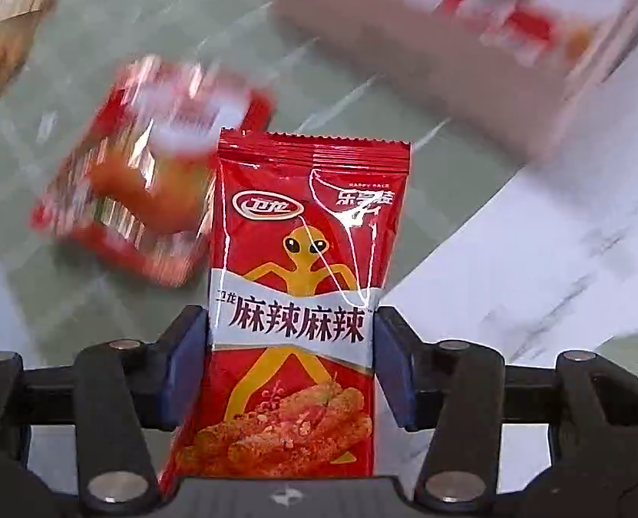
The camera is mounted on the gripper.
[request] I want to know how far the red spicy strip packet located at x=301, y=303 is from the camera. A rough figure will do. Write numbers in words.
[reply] Thirteen centimetres
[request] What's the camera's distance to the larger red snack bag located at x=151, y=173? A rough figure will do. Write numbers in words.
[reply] Thirty centimetres
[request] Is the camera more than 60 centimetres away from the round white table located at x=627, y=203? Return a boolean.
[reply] False
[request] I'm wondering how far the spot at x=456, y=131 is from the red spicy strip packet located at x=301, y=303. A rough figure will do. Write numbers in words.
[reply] Twenty-two centimetres
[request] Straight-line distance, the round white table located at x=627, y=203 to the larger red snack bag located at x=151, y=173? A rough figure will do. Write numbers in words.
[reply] Twenty-six centimetres
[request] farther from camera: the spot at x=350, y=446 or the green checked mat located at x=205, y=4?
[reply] The green checked mat located at x=205, y=4
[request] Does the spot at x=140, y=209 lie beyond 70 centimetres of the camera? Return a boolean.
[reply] False
